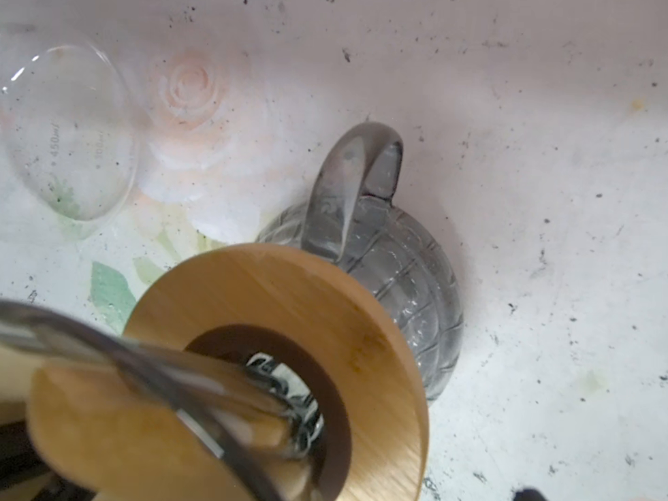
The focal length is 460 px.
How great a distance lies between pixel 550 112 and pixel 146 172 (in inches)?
8.40

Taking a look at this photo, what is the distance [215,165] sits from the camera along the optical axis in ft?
0.825

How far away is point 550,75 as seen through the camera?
0.190 m

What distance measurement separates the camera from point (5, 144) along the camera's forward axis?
0.298m

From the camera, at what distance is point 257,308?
0.422ft

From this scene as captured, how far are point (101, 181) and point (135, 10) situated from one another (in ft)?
0.297

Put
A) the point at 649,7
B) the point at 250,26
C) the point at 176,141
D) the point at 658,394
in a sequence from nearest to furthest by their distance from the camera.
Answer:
the point at 649,7 → the point at 658,394 → the point at 250,26 → the point at 176,141

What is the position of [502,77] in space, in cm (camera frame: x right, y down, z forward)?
(7.5, -7.1, 19.7)

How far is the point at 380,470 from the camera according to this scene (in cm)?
12.3

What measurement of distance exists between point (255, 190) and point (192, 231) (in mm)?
45

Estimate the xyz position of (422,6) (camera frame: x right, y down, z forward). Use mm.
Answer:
(40, -102, 204)

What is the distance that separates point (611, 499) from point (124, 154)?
0.303 meters

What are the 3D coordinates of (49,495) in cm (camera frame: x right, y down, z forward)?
(-6.1, 4.9, 10.3)

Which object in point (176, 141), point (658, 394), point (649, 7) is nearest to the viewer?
point (649, 7)

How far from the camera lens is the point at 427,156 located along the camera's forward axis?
8.39 inches

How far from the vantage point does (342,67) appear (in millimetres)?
220

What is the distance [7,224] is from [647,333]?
0.369 metres

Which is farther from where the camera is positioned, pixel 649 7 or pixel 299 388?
pixel 649 7

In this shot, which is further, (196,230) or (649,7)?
(196,230)

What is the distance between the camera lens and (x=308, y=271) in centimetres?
12.2

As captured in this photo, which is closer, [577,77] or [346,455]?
[346,455]

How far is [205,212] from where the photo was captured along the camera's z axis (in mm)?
258

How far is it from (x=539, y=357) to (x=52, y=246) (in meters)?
0.291
